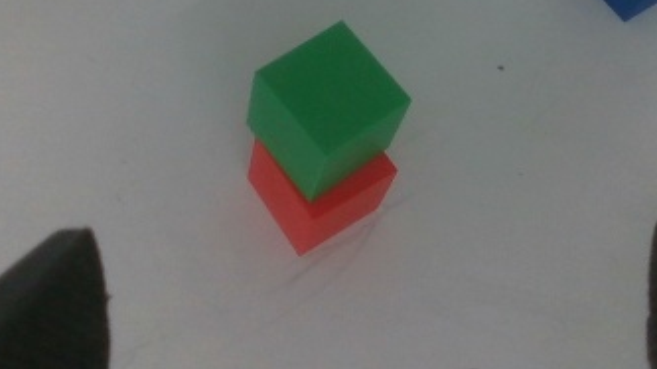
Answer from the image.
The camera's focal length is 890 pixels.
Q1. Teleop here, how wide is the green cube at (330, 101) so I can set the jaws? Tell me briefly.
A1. For the green cube at (330, 101), the width is 7 centimetres.

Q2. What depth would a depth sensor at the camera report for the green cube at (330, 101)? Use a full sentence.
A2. The photo places the green cube at (330, 101) at a depth of 38 centimetres.

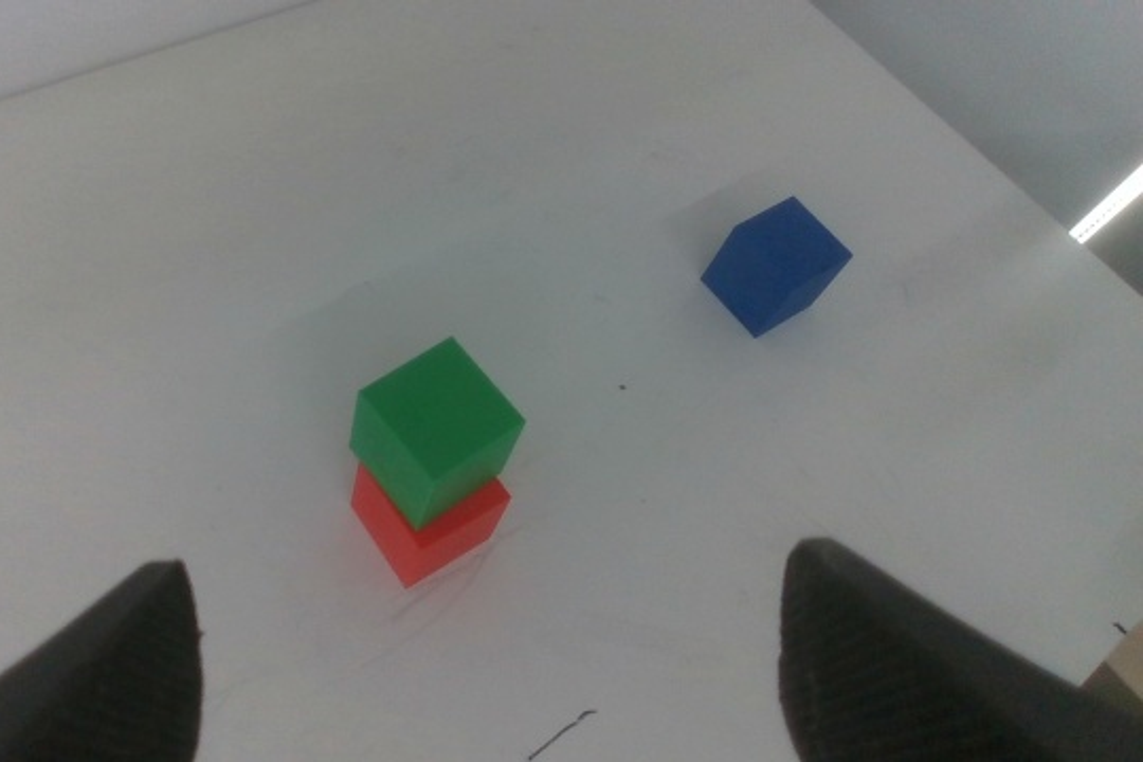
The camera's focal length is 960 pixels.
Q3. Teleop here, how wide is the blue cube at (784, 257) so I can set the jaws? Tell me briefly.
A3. For the blue cube at (784, 257), the width is 7 centimetres.

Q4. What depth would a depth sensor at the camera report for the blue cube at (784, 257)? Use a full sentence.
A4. The photo places the blue cube at (784, 257) at a depth of 54 centimetres.

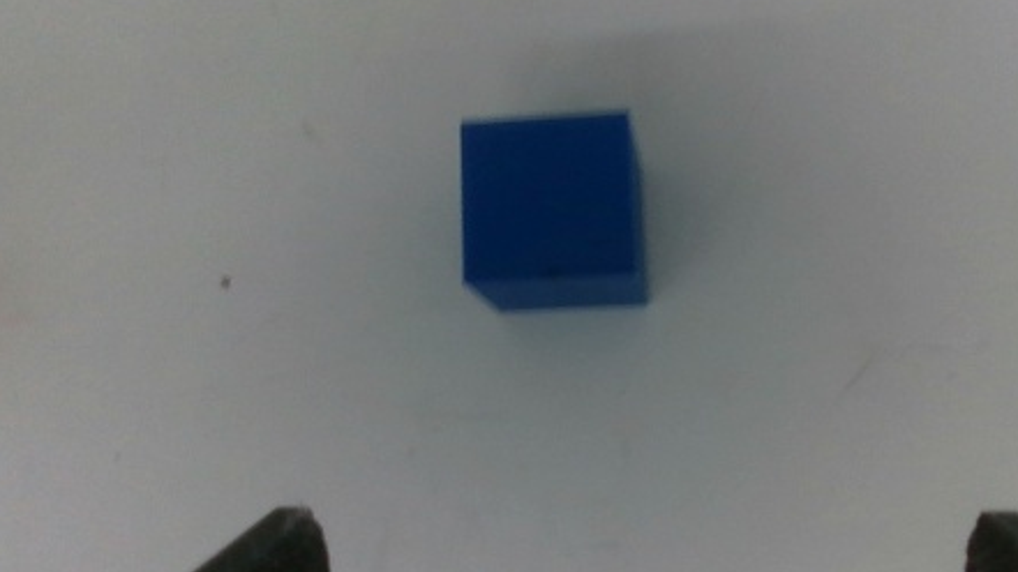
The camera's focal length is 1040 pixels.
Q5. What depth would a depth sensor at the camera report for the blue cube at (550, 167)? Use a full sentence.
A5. The photo places the blue cube at (550, 167) at a depth of 30 centimetres.

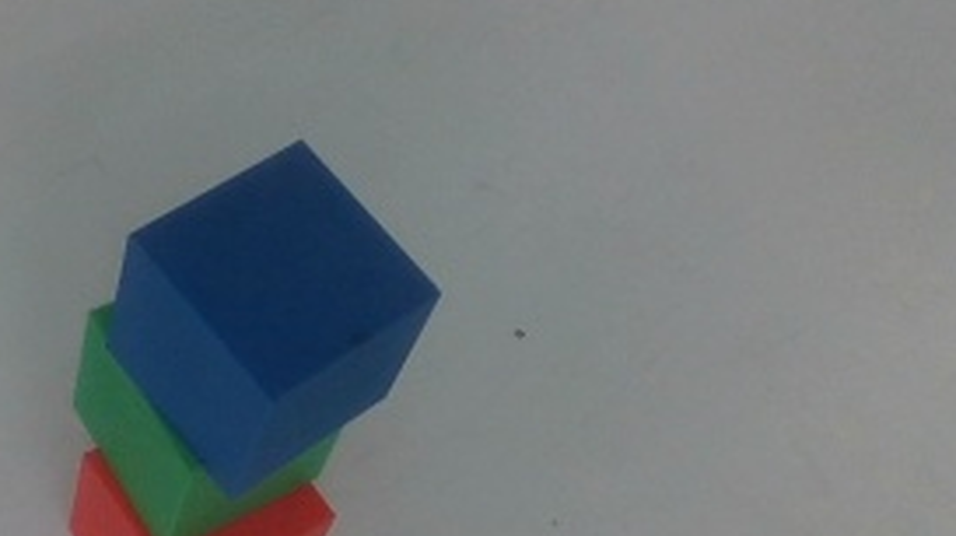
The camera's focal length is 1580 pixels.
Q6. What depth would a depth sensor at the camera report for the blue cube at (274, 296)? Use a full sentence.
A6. The photo places the blue cube at (274, 296) at a depth of 34 centimetres.

